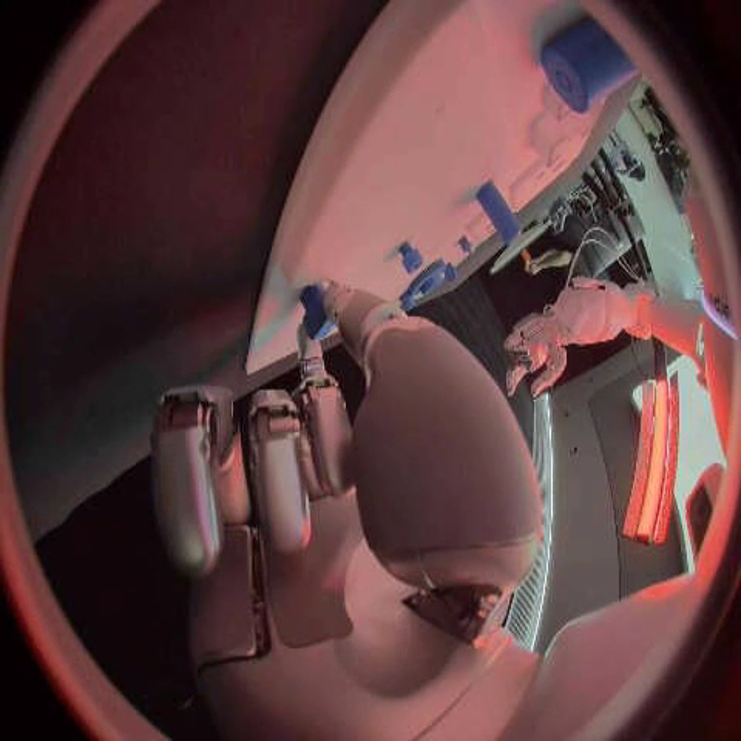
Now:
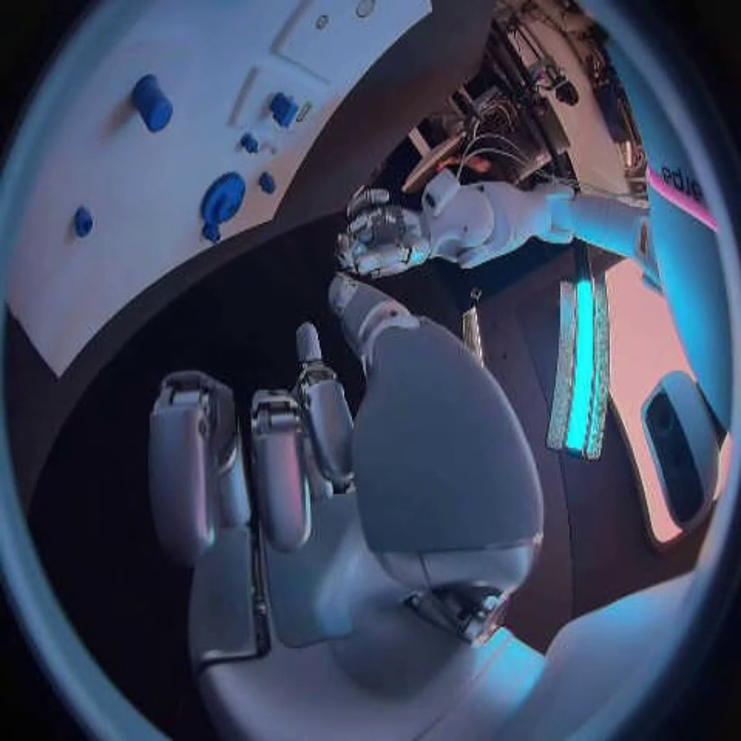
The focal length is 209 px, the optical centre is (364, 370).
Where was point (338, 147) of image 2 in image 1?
[486, 248]
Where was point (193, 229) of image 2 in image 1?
[400, 295]
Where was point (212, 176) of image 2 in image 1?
[436, 260]
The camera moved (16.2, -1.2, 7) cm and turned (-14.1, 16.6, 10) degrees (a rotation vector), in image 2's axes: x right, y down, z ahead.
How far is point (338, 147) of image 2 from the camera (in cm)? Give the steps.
Same point in image 1: (486, 248)
Lens distortion: too large to triangulate
Estimated depth ≈ 31.1 cm
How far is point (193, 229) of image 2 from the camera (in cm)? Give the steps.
Same point in image 1: (400, 295)
Lens distortion: too large to triangulate
Estimated depth ≈ 18.4 cm
